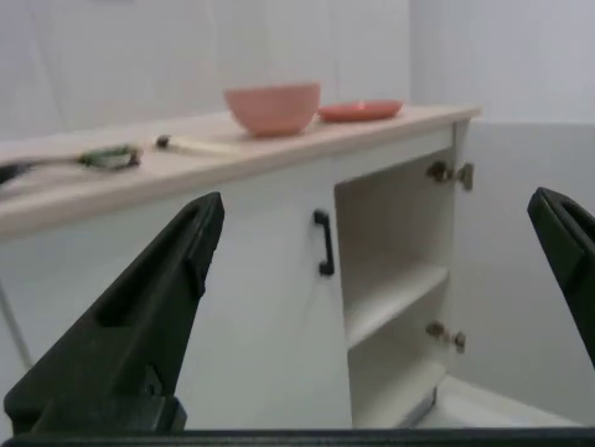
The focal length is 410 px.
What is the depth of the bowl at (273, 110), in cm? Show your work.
Real span: about 12.6 cm
Edges: (232, 114), (317, 107)
Span in the image = sqrt((317 - 232)^2 + (114 - 107)^2) = 85 px
Depth = focal length * real span / span in the image = 410 * 12.6 / 85 = 60.8 cm
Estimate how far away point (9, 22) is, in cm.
75.8
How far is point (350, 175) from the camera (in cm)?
62.2
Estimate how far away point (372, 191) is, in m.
1.037
